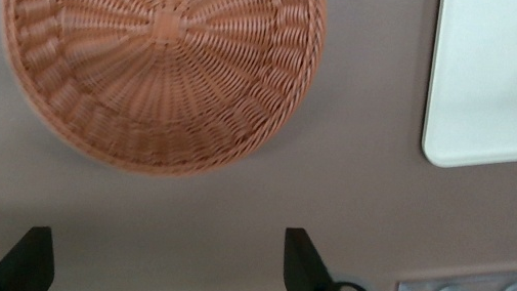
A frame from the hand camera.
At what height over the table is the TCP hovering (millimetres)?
279
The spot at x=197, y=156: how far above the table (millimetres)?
43
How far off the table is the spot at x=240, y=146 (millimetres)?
54
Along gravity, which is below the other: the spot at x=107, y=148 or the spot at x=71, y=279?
spot at x=71, y=279
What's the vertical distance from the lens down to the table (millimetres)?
419
